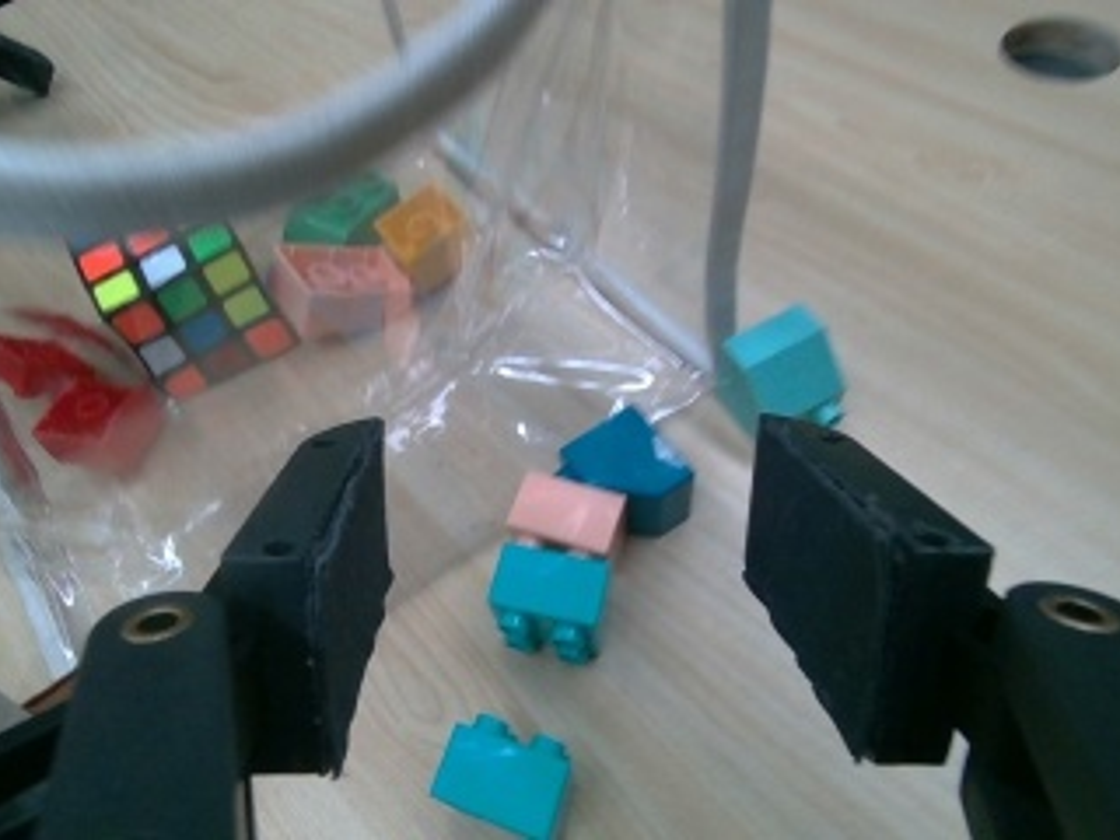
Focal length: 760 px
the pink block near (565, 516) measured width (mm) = 20
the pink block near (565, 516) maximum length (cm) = 3
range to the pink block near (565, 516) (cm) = 22
